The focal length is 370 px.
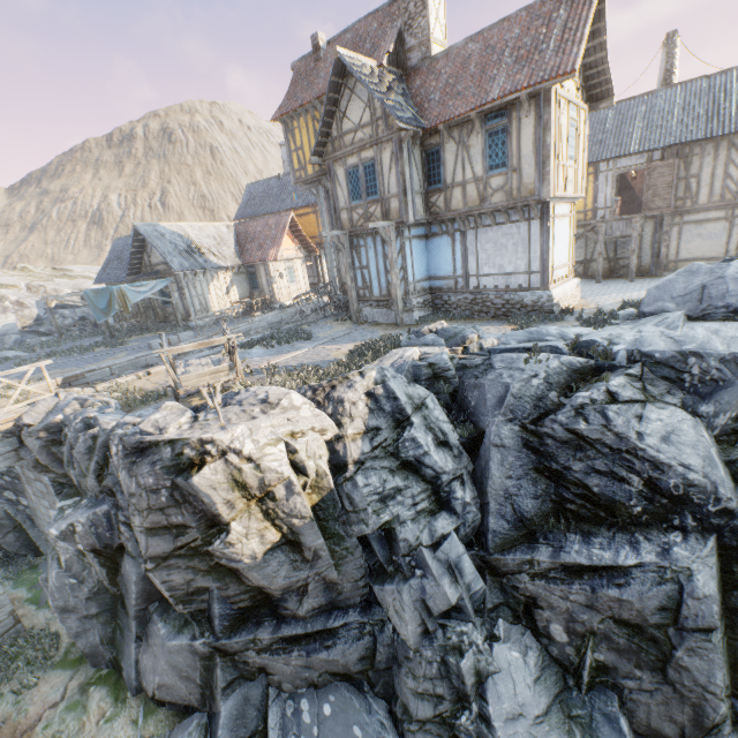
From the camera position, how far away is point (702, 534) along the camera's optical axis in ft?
24.3

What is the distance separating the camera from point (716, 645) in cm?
689

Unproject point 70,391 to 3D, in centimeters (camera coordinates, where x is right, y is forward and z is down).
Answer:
(-912, 1129, 69)

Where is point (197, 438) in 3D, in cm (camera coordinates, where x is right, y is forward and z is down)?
(-322, 693, 131)

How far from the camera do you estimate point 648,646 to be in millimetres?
7137

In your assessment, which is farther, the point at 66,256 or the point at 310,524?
the point at 66,256

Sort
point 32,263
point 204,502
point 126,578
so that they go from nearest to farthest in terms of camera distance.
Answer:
point 204,502, point 126,578, point 32,263

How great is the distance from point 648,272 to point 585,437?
52.7ft

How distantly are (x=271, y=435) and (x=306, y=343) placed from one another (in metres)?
7.83

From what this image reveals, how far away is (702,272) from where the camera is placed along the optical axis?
423 inches

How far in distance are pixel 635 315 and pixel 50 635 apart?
1944 centimetres

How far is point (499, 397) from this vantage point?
8.52 meters

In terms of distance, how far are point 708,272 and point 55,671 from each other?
21248 mm

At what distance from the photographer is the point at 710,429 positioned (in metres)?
8.26

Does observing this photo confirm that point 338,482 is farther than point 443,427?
No

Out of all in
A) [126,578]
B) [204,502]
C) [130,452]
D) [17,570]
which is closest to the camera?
[204,502]

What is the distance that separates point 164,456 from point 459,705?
761cm

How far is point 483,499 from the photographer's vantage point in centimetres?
824

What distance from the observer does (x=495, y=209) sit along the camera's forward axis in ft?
42.5

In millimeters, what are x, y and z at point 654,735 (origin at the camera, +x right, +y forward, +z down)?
(5695, 7363, 7306)

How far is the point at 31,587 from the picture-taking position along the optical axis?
1274cm

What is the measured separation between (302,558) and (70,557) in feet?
20.4

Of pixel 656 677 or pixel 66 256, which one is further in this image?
pixel 66 256
